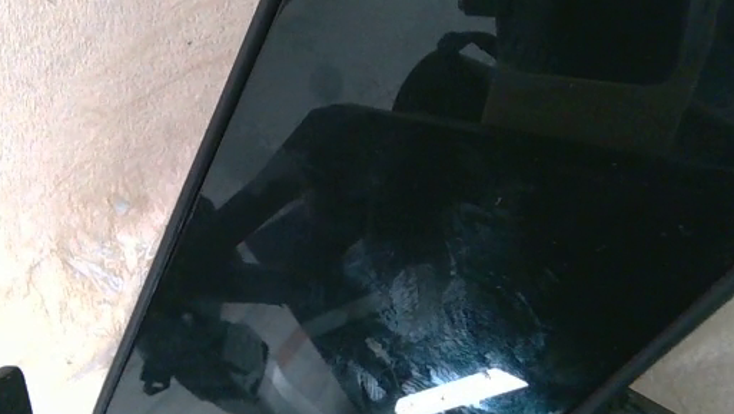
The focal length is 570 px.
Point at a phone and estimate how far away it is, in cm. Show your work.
Pixel: (402, 287)
Opposite edges: (215, 115), (706, 317)
Apparent size = sqrt((706 - 215)^2 + (317 - 115)^2) = 531 px
Physical size: about 8.0 cm
Depth = focal length * physical size / apparent size = 570 * 8.0 / 531 = 8.6 cm
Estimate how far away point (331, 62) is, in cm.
8.4
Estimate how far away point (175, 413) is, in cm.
12.3
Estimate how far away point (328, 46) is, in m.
0.084
